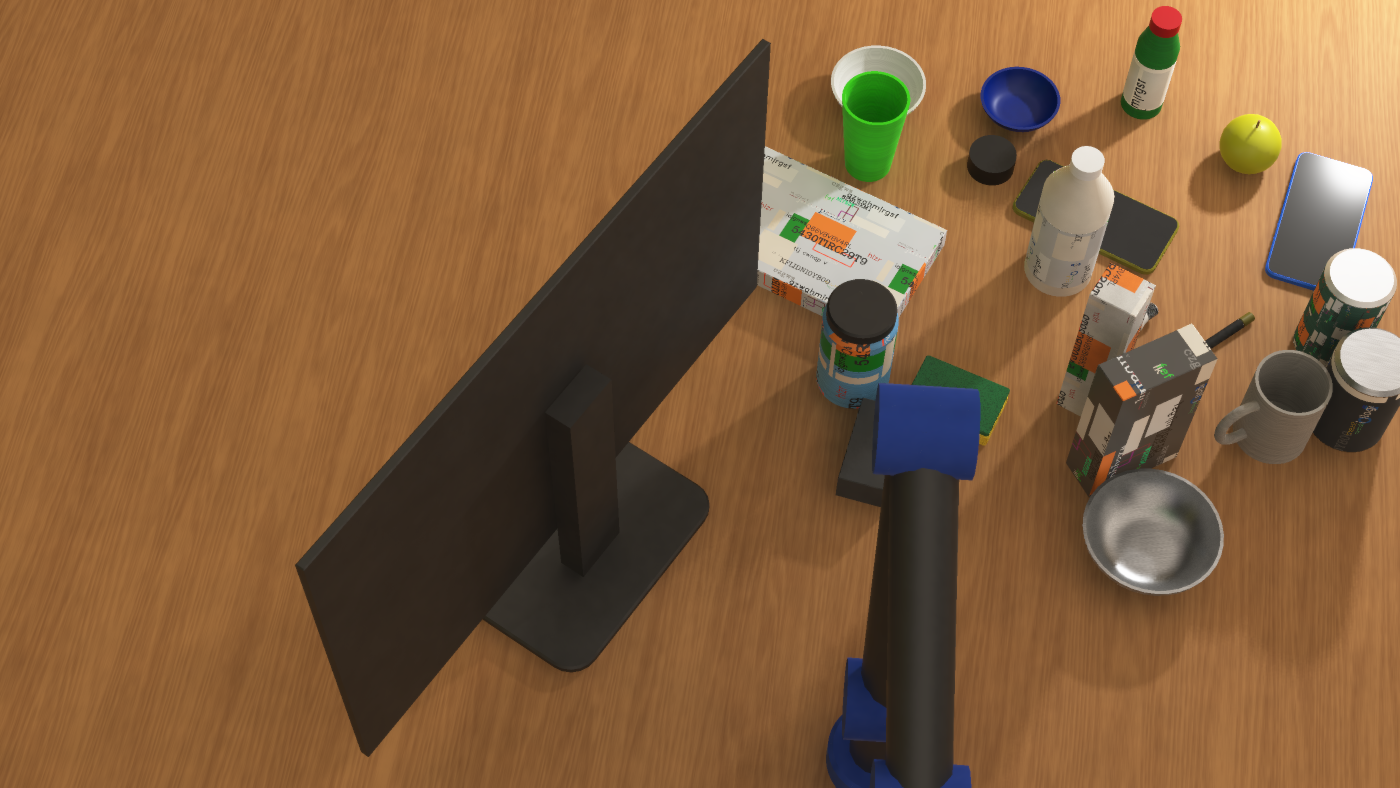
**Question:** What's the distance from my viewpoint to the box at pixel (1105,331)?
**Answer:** 6.2 feet

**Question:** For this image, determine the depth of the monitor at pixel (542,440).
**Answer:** 5.6 feet

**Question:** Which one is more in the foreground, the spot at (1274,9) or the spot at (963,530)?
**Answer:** The spot at (963,530)

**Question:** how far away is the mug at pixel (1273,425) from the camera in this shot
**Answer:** 6.3 feet

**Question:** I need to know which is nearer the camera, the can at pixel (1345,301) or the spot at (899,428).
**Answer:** The spot at (899,428)

